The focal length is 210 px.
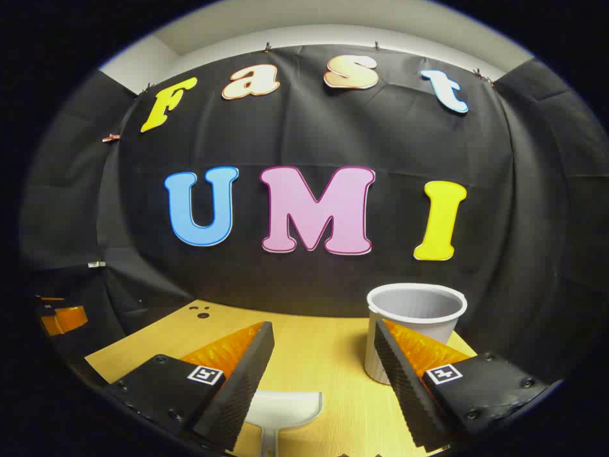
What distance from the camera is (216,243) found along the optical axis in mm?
684

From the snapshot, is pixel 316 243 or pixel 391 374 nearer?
pixel 391 374

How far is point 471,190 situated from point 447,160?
0.142 metres

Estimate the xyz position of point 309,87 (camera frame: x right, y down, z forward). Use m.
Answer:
(0.003, -0.572, 0.575)

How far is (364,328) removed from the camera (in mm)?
612

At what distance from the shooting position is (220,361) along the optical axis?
0.082 metres

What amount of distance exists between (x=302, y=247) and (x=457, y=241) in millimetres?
512

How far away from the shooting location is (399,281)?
607 mm

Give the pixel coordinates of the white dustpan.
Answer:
(283, 410)

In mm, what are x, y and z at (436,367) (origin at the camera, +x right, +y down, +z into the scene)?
(62, 77, 62)

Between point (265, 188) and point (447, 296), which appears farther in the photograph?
point (265, 188)

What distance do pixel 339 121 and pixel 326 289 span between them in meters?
0.629

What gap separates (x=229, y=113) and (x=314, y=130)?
0.334 meters

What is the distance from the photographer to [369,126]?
1.827 feet

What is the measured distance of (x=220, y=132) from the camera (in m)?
0.624

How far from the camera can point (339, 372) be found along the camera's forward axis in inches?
15.80

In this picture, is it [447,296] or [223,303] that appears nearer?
[447,296]

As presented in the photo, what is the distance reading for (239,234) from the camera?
2.196 feet
